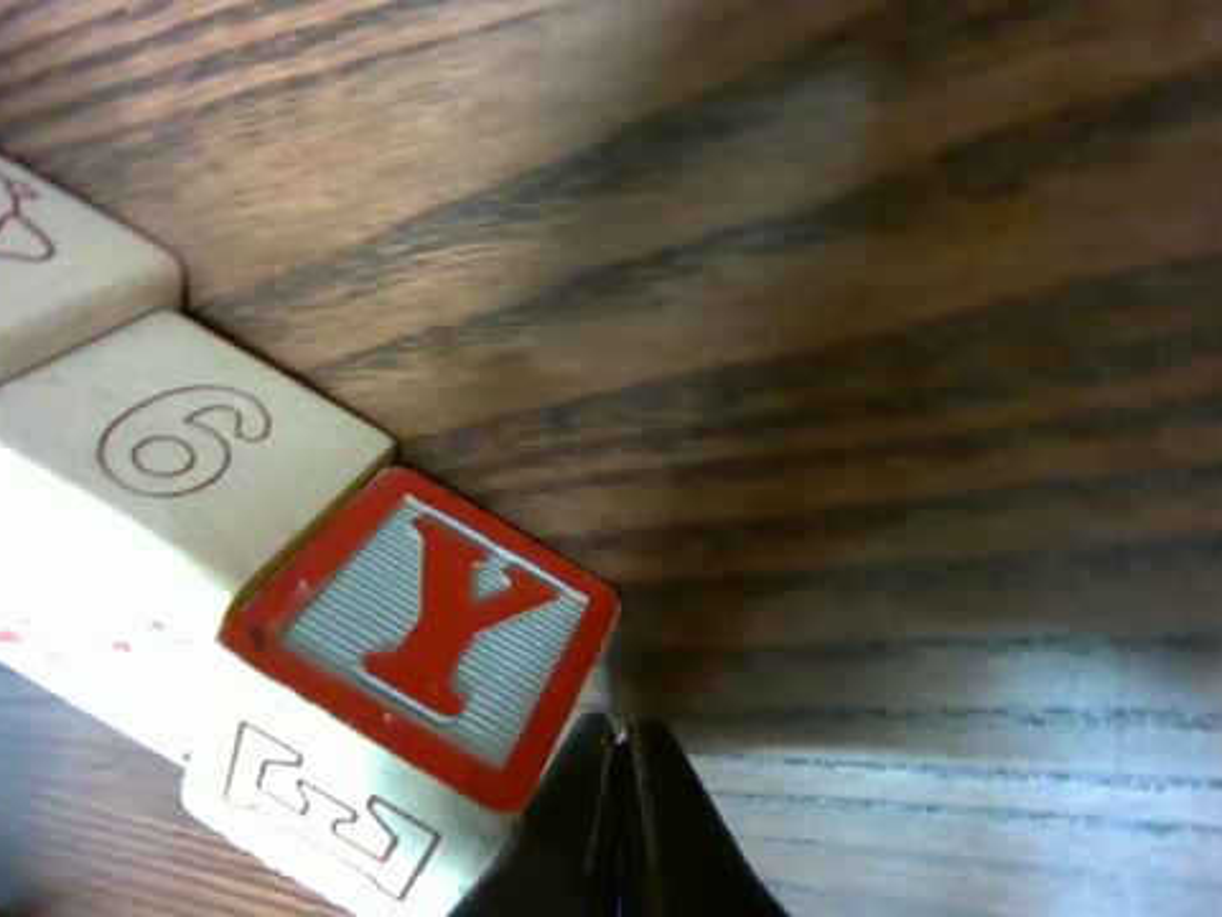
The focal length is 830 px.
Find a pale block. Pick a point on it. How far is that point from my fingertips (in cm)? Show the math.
Where the fingertips would meet: at (612, 758), depth ~ 9.5 cm
Pale block: at (131, 475), depth ~ 7.7 cm
Forward = object depth - fingertip depth = 7.7 - 9.5 = -1.8 cm
Right of the fingertips ~ -4.5 cm
Down from the fingertips ~ -3.3 cm
Distance = sqrt(forward**2 + right**2 + down**2) = sqrt((-1.8)**2 + (-4.5)**2 + (-3.3)**2) = 5.9 cm
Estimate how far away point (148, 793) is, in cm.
16.4
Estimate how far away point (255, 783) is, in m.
0.08
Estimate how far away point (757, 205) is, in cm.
6.6
